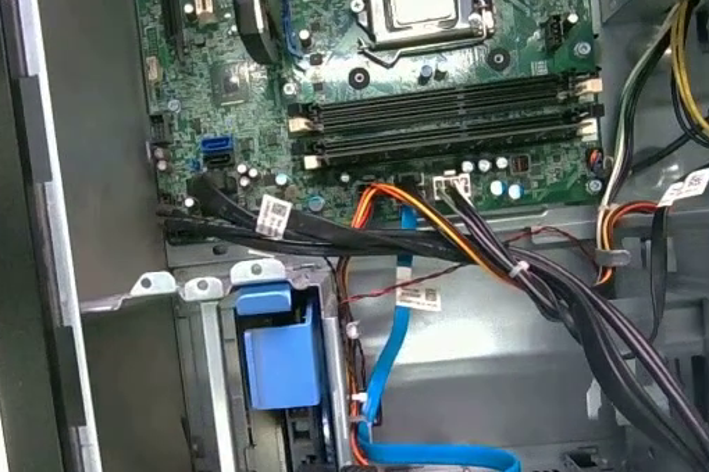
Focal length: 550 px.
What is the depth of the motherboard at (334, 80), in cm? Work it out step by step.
True size ~ 24.1 cm
Edges: (146, 80), (599, 80)
Size in the image = 599 - 146 = 453 px
Distance from the camera = focal length * true size / size in the image = 550 * 24.1 / 453 = 29.3 cm
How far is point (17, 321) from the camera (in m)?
0.164
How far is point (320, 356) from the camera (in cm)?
18.3
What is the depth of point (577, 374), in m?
0.319
